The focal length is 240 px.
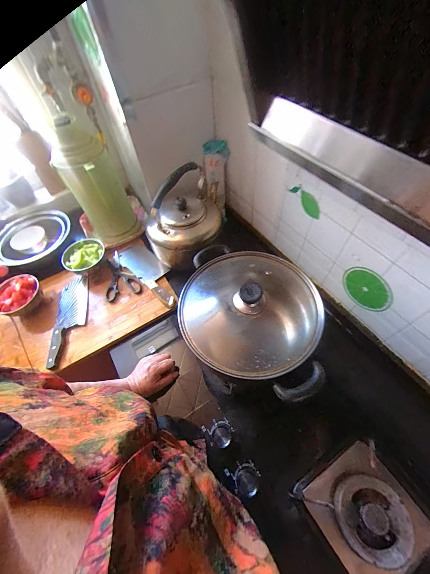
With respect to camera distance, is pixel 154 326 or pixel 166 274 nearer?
pixel 154 326

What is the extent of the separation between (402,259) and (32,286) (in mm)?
961

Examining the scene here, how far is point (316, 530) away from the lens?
0.449m

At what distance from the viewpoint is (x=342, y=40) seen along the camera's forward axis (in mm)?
310

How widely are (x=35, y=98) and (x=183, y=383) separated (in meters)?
2.111

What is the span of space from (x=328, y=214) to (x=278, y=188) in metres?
0.175

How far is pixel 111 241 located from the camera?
919 millimetres

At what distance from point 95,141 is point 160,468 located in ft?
2.828

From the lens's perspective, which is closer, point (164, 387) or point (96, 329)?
point (164, 387)

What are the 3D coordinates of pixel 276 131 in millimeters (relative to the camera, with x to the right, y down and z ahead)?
(134, -339, 528)

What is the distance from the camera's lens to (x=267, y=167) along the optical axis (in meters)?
0.647

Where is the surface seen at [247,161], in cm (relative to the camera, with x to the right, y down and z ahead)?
(9.5, -37.0, 70.9)

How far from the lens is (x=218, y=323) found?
0.669m

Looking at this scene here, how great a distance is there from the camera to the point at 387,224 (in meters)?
0.448

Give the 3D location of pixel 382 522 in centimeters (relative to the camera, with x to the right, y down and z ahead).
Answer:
(29.9, 41.9, 43.0)

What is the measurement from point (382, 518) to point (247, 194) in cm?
86.6

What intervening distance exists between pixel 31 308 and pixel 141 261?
1.237 feet

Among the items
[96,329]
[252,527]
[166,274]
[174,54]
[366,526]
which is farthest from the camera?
[166,274]

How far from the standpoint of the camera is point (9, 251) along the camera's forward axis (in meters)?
0.856

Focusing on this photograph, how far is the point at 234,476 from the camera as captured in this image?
19.60 inches

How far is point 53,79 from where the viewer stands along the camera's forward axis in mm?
690

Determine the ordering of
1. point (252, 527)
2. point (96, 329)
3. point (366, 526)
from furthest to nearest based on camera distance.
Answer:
point (96, 329)
point (366, 526)
point (252, 527)

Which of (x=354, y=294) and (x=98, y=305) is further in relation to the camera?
(x=98, y=305)
